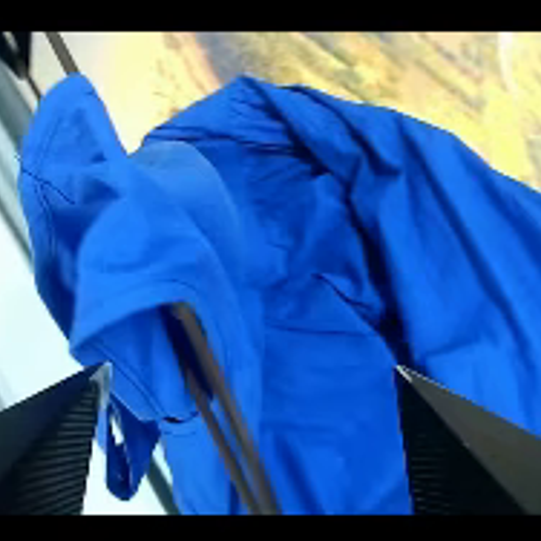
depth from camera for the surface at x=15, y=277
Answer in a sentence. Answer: From the look of it, the surface at x=15, y=277 is 56.1 centimeters from the camera.
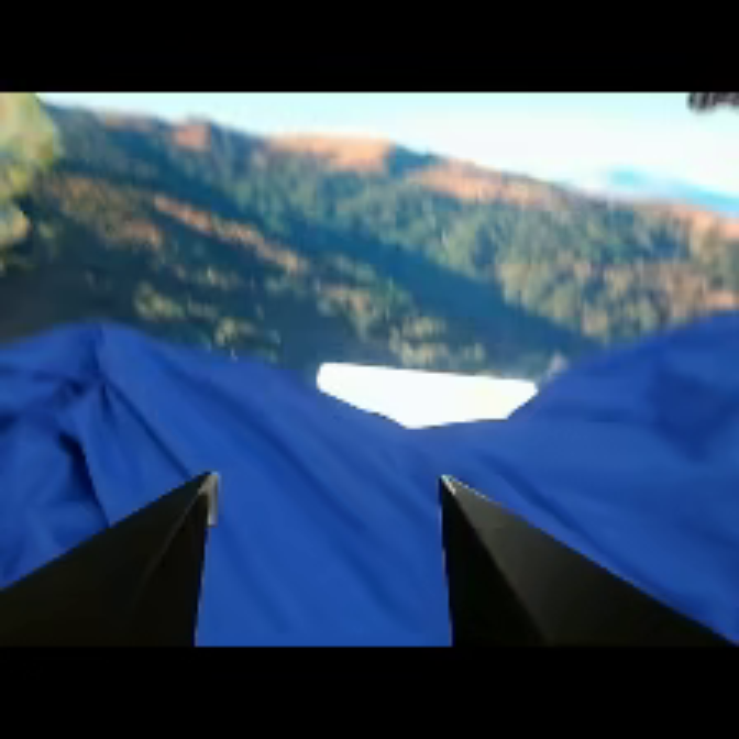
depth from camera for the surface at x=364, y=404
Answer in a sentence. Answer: From the look of it, the surface at x=364, y=404 is 56.7 centimeters from the camera.
